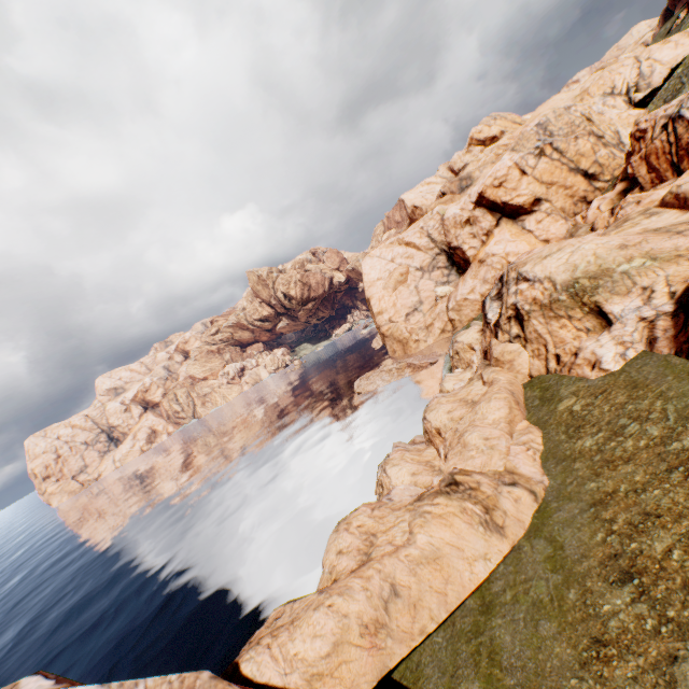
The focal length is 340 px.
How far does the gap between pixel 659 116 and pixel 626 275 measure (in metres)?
32.5

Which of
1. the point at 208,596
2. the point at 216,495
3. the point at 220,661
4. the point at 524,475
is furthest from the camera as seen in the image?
the point at 216,495

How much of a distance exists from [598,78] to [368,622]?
3337 inches

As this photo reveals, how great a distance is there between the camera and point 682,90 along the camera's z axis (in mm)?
48500

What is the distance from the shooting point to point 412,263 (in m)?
67.8

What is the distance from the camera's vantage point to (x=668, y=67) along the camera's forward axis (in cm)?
5691

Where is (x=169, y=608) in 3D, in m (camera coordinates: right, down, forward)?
(-12.85, 19.41, 25.30)

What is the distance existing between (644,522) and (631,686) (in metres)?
4.66

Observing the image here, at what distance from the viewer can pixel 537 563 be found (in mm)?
12383

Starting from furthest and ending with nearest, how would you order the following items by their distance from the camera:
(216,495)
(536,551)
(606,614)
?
1. (216,495)
2. (536,551)
3. (606,614)

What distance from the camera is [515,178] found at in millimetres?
53625

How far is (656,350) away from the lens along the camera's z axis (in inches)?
643

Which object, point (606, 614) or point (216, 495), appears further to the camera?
point (216, 495)

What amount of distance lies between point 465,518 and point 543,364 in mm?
13915

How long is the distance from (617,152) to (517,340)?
4783 centimetres

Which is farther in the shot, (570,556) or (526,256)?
(526,256)

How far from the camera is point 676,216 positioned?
25078 millimetres

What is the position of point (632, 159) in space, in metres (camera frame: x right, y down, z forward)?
(34.01, -21.81, 40.69)

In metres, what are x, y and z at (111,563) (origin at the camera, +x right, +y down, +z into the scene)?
(-27.30, 25.66, 40.34)

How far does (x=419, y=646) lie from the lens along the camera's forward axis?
42.7 feet

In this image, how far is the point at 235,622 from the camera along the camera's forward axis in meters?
20.4

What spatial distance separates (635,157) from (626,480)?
148 feet

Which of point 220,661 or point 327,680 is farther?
point 220,661
